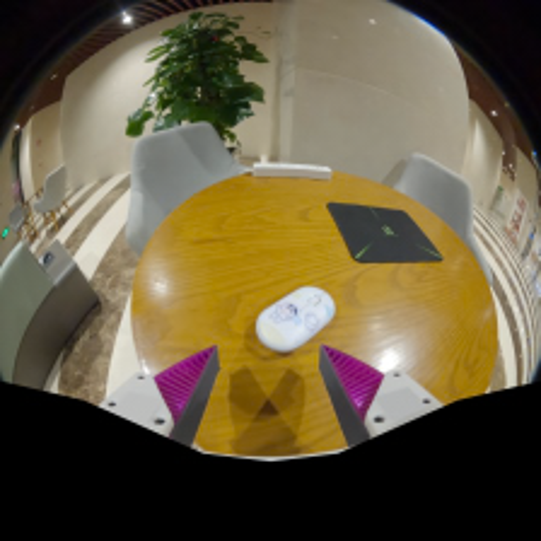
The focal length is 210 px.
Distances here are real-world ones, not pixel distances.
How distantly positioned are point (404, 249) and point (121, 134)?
419.4cm

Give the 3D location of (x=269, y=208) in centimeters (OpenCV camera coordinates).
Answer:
(-0.3, -12.9, 43.6)

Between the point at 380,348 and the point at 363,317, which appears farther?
the point at 363,317

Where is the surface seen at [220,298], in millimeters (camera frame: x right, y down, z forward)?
(-66, 37, 271)

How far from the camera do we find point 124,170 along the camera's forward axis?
284.8 cm

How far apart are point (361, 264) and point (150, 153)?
1054 mm

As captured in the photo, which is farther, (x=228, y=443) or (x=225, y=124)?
(x=225, y=124)

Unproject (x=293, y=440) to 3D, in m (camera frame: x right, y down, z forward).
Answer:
(0.022, 0.165, 0.152)

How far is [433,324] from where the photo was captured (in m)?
0.242

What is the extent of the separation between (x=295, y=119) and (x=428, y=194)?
823 millimetres

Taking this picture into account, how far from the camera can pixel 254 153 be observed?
3.147 meters

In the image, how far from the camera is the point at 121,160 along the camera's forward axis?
270.4cm

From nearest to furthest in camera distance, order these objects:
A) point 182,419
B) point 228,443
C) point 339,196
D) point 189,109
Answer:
1. point 182,419
2. point 228,443
3. point 339,196
4. point 189,109

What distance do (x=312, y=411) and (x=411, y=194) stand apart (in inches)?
46.79

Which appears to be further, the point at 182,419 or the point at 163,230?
the point at 163,230

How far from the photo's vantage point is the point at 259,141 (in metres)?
2.993

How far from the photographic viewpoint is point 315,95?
73.1 cm

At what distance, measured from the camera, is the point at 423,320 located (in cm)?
24.9

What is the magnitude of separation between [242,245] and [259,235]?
0.128 feet

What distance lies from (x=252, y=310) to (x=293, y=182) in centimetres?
41.7

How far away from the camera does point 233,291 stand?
28.1 cm

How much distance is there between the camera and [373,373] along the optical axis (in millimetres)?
106

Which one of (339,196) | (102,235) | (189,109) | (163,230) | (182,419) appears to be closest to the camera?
(182,419)
